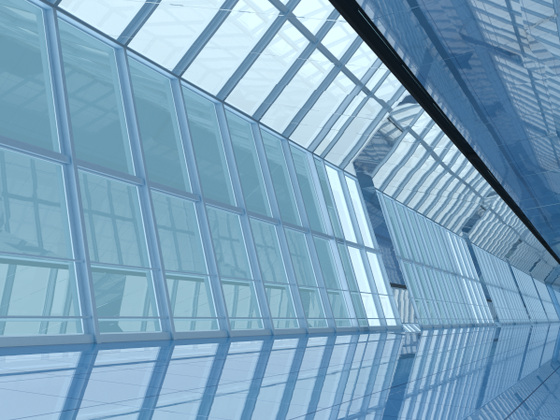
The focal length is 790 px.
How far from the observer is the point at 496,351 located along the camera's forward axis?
15224mm

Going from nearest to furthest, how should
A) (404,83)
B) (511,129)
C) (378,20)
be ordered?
(378,20), (404,83), (511,129)

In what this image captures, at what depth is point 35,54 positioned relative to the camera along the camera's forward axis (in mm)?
45510

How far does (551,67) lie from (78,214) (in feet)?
22.2

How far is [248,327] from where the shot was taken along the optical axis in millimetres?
34229

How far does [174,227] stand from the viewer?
36899 mm

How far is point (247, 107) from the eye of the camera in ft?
54.1

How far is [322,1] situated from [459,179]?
1314cm

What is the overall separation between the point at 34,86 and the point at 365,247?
29.3 meters

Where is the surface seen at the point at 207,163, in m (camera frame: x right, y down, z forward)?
(-3.47, -2.22, 38.18)

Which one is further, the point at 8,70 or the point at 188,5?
the point at 8,70

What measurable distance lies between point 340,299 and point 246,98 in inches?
925

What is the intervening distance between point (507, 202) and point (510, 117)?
10.7 meters

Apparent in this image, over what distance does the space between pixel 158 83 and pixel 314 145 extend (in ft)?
75.6

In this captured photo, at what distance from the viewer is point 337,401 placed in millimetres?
5894

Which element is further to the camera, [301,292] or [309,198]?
[309,198]

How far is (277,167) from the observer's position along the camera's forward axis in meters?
39.1

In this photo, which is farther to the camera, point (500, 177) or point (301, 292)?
point (301, 292)

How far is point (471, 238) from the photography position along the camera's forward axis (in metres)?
46.0

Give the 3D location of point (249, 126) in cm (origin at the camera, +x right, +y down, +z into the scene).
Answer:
(-152, -413, 3985)

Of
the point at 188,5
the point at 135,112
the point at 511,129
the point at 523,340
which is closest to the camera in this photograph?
the point at 188,5

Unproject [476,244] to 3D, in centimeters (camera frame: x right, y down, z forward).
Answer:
(1174, 178, 5104)

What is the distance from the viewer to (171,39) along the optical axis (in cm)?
1148
